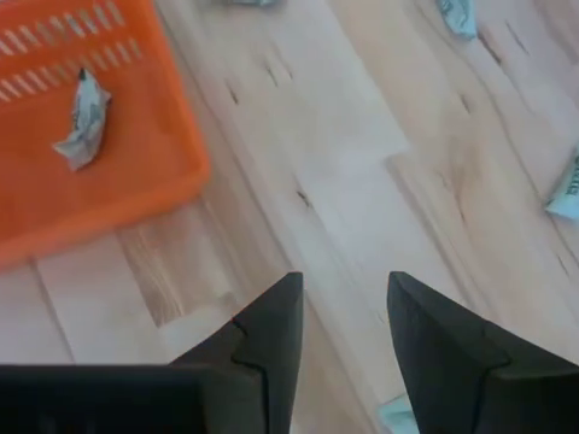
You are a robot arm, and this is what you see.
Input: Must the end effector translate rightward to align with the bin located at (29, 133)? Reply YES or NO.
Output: NO
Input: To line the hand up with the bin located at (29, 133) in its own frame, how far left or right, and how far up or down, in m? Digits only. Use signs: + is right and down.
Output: (-0.169, -0.025)
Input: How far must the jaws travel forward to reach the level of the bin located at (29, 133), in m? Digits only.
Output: 0.127
